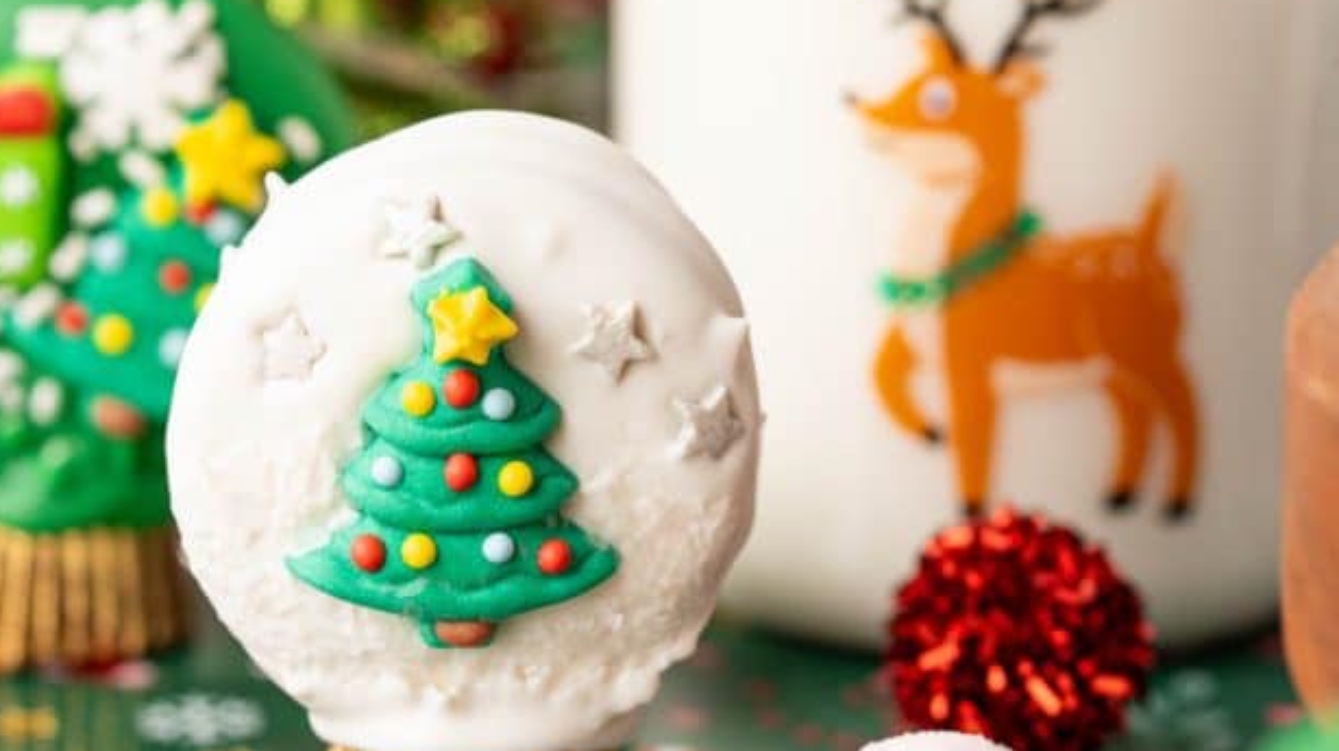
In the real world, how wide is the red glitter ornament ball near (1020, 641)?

It's about 23 millimetres across.

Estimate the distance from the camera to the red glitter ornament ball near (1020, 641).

Around 495 millimetres.

